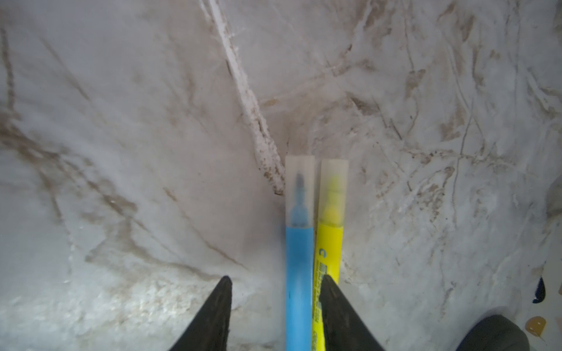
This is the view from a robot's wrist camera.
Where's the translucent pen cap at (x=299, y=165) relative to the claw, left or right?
right
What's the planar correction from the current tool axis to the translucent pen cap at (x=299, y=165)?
0.012 metres to the right; 0.042 metres up
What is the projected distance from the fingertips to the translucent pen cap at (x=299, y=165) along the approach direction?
roughly 0.041 metres
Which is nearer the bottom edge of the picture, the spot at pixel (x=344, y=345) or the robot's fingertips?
the spot at pixel (x=344, y=345)
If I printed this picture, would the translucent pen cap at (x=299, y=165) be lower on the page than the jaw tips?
no
